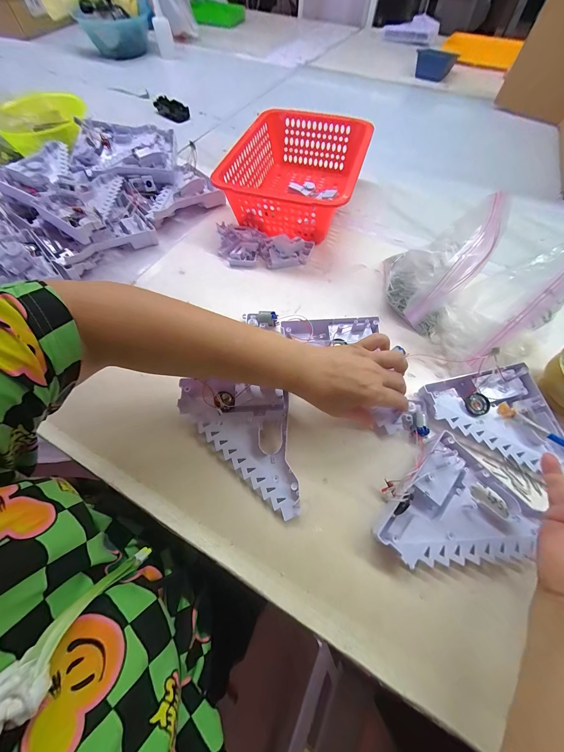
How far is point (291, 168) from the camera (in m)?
0.465
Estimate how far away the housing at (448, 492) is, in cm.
26.8
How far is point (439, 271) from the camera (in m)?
0.307
